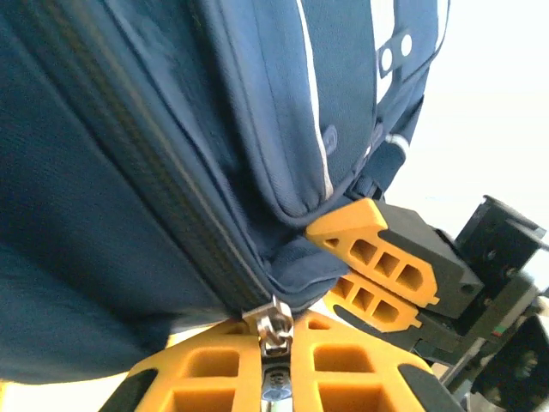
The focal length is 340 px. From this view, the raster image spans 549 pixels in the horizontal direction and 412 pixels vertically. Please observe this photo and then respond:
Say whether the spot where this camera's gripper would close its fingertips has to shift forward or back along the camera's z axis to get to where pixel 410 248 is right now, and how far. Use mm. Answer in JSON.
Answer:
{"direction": "forward", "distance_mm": 40}

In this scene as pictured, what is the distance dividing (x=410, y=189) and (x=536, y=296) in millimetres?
508

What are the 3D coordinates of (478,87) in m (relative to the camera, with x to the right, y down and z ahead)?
(0.418, -0.240, 0.673)

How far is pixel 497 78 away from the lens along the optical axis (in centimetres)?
65.3

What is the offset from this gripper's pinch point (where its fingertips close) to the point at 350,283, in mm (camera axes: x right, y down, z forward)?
(33, 0, 57)

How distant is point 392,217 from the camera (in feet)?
0.469

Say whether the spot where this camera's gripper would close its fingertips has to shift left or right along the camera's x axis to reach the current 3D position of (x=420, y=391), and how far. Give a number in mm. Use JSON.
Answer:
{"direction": "right", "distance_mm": 23}

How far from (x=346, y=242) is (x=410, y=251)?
0.025 meters

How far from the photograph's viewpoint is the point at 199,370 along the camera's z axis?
0.071 meters

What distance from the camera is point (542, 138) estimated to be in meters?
0.611

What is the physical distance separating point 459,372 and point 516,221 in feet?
0.232

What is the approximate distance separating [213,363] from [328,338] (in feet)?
0.085

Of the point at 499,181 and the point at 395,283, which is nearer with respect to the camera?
the point at 395,283

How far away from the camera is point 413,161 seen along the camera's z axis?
24.51 inches

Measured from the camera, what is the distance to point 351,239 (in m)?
0.138

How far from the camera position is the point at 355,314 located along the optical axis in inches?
5.87

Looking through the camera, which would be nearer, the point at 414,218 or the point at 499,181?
the point at 414,218

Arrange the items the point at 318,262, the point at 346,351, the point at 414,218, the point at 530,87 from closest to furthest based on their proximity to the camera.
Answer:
the point at 346,351 < the point at 318,262 < the point at 414,218 < the point at 530,87

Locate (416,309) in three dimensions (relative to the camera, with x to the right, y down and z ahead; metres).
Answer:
(0.061, 0.043, 0.141)

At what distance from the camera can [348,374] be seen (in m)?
0.060

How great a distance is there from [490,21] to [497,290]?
0.745 meters

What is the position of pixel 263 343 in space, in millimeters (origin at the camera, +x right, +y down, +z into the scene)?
(-2, 30, 73)

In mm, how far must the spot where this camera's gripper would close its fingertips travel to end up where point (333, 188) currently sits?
72

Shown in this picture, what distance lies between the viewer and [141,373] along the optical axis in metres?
0.062

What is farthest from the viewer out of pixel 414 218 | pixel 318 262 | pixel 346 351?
pixel 414 218

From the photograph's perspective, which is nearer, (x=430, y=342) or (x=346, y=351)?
(x=346, y=351)

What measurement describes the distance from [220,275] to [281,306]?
0.68 inches
